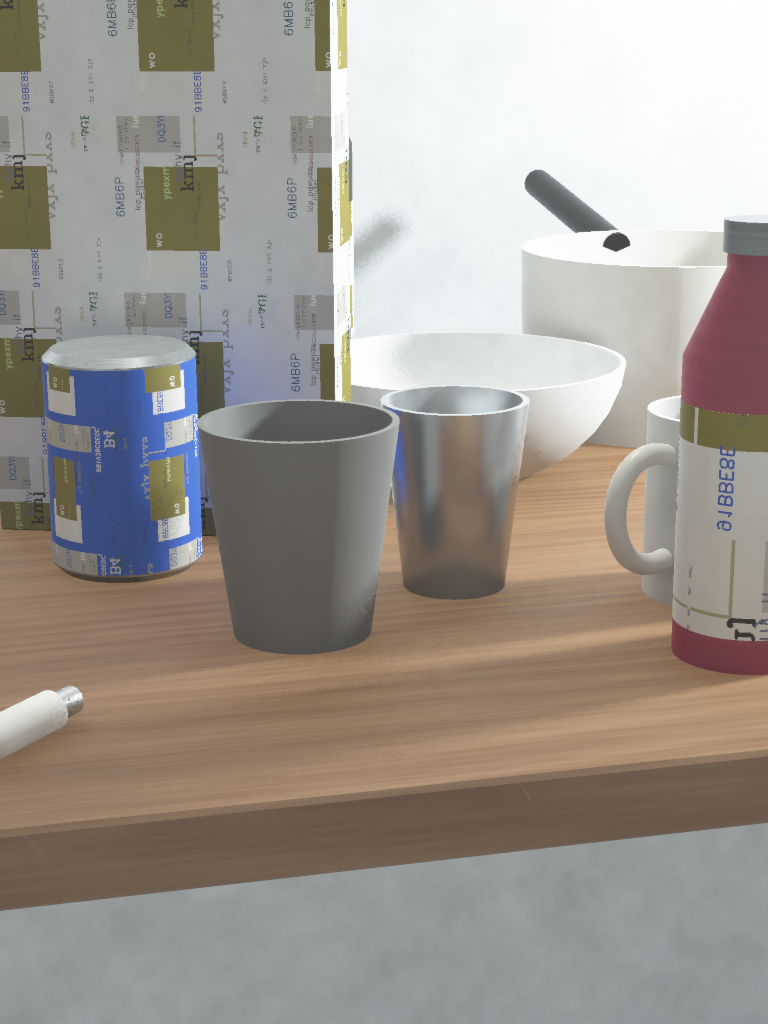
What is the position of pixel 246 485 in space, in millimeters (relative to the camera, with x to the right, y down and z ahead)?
(-57, -11, 741)

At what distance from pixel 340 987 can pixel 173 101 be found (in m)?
1.046

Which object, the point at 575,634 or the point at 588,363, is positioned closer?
the point at 575,634

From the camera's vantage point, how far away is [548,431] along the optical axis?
994 mm

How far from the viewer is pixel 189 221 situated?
0.898 meters

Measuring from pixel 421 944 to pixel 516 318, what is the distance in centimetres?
60.4

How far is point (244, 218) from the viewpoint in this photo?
2.934 feet

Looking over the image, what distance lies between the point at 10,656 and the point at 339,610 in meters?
0.143

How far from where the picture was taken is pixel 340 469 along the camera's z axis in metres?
0.737

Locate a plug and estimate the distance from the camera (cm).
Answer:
[37,718], 66.8 cm

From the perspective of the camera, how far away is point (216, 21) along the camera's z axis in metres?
0.870

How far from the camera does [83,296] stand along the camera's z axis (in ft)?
3.006

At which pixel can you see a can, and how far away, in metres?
(123, 457), 0.844 metres

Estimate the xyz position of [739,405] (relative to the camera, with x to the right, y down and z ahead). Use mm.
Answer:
(141, -42, 711)

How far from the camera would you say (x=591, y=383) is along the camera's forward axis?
997 millimetres

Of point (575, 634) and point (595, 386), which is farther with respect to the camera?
point (595, 386)

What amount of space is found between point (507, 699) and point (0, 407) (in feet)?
1.181

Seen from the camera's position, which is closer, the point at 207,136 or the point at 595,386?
the point at 207,136

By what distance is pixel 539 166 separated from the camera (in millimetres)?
1534
